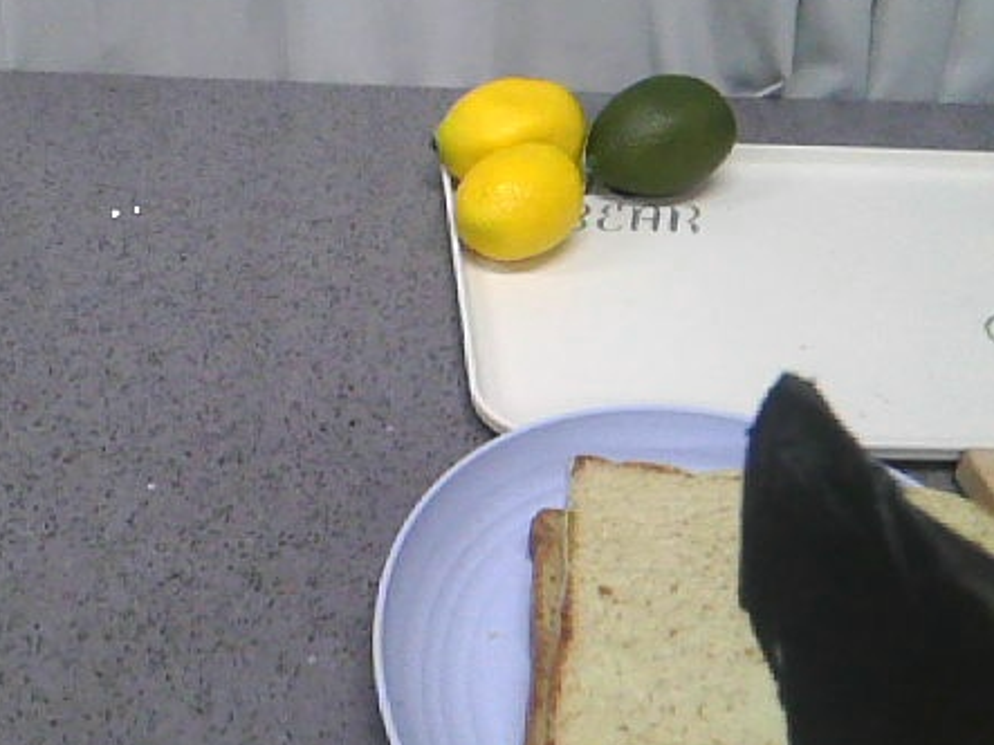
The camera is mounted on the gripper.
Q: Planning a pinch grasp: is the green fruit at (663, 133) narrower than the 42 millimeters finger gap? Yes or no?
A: no
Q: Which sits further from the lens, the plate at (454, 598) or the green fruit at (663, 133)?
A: It would be the green fruit.
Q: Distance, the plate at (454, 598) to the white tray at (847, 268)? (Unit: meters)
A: Somewhere around 0.319 meters.
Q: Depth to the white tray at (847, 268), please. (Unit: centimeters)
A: I'd estimate 58.0 centimeters.
